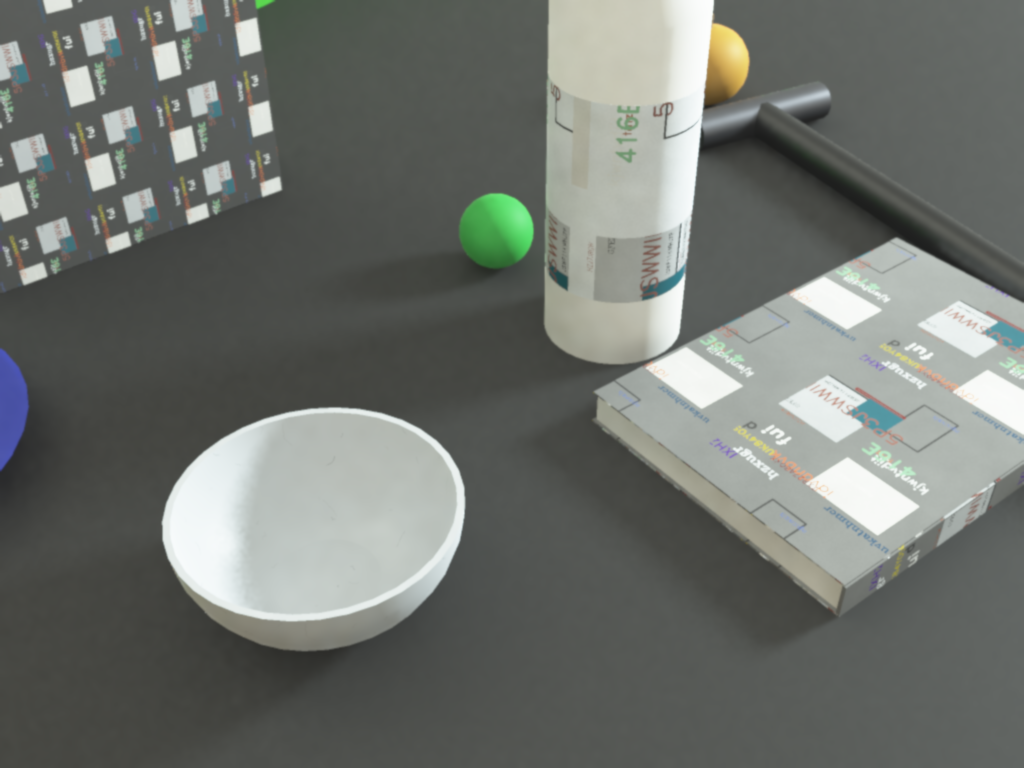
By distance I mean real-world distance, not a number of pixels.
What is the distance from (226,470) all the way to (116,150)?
0.27 m

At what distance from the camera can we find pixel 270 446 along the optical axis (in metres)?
0.53

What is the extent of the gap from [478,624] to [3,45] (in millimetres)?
398

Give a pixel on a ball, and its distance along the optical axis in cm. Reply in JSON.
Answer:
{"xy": [496, 231], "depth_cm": 67.5}

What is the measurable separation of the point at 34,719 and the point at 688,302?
0.40 meters

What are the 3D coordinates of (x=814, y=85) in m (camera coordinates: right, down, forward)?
(0.217, -0.214, 0.841)

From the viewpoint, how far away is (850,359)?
602 mm

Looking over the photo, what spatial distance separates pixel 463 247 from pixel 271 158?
0.522ft

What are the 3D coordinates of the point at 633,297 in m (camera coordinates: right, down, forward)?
(0.063, -0.045, 0.605)

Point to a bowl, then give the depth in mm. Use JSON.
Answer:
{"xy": [315, 527], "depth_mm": 530}

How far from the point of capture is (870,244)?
72.4cm

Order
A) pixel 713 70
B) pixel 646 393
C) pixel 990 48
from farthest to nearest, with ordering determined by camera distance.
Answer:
pixel 990 48
pixel 713 70
pixel 646 393

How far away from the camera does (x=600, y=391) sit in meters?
0.58

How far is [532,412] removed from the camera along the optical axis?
600 mm

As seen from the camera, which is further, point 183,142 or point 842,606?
point 183,142

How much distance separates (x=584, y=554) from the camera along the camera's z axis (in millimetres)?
523

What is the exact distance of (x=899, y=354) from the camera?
60.5cm

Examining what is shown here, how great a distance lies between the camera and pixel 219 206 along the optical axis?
2.474ft

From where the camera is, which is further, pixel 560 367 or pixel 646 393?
pixel 560 367
